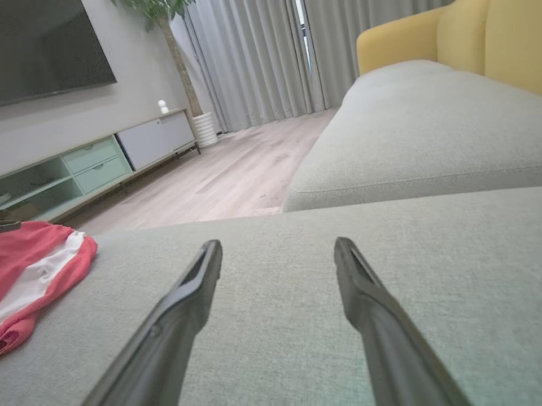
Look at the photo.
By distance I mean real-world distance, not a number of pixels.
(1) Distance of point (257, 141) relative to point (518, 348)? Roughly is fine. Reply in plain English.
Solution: The distance is about 2.8 m.
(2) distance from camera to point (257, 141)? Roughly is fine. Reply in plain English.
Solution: Around 2.9 m.
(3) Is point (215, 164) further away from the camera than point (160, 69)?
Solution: no
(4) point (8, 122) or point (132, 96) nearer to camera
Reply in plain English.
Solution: That would be point (8, 122).
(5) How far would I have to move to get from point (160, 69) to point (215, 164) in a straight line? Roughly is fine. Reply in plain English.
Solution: Approximately 1.5 m.
